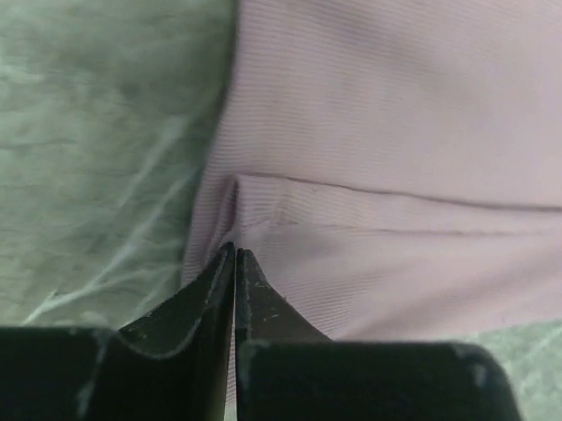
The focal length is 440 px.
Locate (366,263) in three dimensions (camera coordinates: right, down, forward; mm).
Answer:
(36, 22, 188)

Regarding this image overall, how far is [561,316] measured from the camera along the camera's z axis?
0.282 meters

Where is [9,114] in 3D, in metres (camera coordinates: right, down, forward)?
(-0.070, -0.025, 0.106)

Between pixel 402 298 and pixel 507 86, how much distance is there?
0.337 feet

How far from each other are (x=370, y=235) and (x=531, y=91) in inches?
3.44

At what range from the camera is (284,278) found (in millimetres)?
172

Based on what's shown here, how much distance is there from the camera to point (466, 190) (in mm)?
194

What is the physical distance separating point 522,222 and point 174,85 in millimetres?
184

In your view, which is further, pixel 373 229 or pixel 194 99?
pixel 373 229

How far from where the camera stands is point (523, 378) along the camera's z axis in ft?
1.079

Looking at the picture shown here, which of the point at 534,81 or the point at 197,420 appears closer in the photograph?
the point at 197,420

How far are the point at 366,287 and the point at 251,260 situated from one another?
8.5 cm

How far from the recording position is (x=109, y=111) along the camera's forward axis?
0.116m

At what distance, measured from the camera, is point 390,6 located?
0.442 feet

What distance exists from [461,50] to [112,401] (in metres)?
0.160

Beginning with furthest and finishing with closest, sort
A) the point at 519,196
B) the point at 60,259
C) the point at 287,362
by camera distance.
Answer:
the point at 519,196 > the point at 60,259 > the point at 287,362

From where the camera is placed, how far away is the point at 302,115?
0.466 ft

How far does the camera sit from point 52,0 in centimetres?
9.8

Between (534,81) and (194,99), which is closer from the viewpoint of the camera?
(194,99)

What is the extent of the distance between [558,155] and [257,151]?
15.1cm

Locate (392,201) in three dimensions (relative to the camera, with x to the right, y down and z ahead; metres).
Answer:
(0.045, -0.004, 0.178)

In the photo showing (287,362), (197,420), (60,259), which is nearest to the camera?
(287,362)

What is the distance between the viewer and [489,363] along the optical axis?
0.035 meters
